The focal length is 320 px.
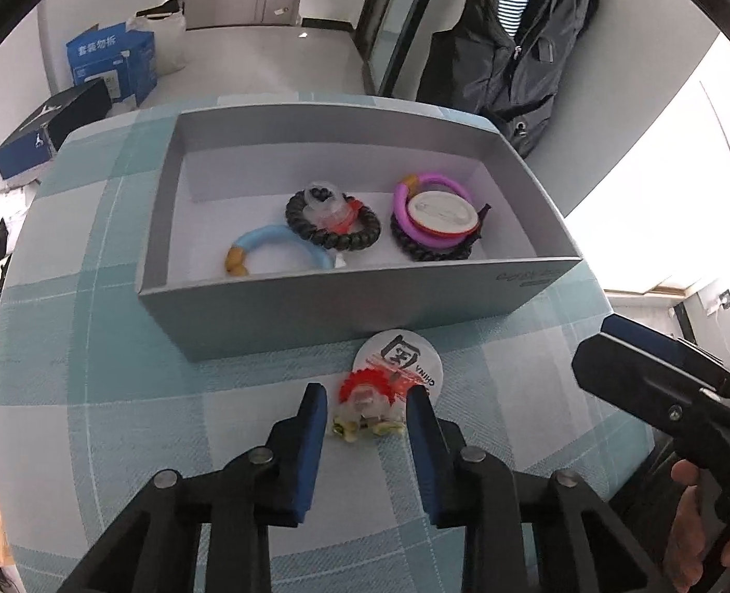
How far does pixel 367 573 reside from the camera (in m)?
0.099

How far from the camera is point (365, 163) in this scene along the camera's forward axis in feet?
0.572

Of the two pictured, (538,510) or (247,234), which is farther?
(247,234)

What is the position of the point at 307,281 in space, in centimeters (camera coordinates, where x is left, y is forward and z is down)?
(1.6, 9.0, -0.4)

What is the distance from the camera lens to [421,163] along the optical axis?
7.19 inches

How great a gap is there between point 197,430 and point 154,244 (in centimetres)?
7.7

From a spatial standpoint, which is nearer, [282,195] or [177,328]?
[177,328]

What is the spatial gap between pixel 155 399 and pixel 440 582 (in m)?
0.154

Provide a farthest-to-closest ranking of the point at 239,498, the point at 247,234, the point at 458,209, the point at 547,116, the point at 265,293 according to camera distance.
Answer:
1. the point at 547,116
2. the point at 458,209
3. the point at 247,234
4. the point at 265,293
5. the point at 239,498

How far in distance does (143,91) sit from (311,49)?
3.106 feet

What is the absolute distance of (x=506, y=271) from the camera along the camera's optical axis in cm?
11.9

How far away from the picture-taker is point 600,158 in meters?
0.332

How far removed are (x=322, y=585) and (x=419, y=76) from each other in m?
1.039

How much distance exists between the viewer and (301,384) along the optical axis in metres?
0.134

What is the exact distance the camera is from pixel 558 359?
0.582 ft

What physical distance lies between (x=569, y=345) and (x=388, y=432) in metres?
0.143

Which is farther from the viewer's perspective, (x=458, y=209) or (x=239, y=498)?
(x=458, y=209)

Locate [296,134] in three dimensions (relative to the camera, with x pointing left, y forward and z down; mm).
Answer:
(34, 145, -82)

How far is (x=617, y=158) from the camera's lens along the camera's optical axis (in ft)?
0.995

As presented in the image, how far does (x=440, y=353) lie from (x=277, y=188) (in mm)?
128

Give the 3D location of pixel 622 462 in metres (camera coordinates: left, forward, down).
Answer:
(-0.186, 0.150, 0.115)

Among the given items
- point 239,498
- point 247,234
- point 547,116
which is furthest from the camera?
point 547,116

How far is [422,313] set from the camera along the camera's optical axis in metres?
0.139
